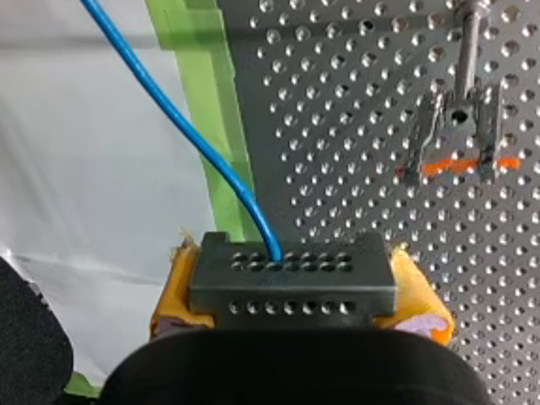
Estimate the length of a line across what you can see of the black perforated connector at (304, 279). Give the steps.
Physical size ≈ 4.0 cm
Edges: (190, 279), (392, 279)
Apparent size = 392 − 190 = 202 px
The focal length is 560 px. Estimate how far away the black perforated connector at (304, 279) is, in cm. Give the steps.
Depth = focal length × physical size ÷ apparent size = 560 × 4.0 ÷ 202 = 11.1 cm
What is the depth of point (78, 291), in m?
0.629
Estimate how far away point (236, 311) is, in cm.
11.4
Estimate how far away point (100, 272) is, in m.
0.587
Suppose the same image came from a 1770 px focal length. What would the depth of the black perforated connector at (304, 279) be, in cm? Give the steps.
Depth = focal length × physical size ÷ apparent size = 1770 × 4.0 ÷ 202 = 35.0 cm
